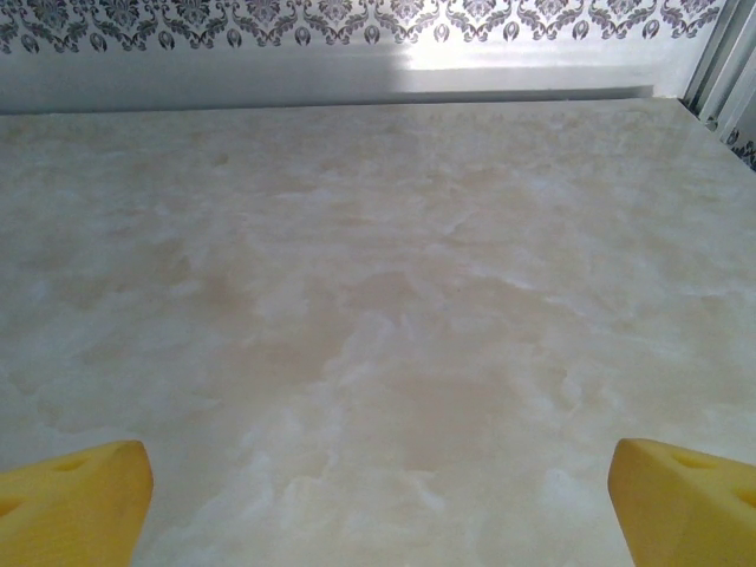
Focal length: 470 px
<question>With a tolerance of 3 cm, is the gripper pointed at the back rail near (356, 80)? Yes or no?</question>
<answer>No.</answer>
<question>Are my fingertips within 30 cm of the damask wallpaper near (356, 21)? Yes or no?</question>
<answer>No.</answer>
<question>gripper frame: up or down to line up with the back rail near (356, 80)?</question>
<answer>Up.</answer>
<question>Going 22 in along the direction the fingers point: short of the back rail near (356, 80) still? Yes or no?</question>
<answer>No.</answer>
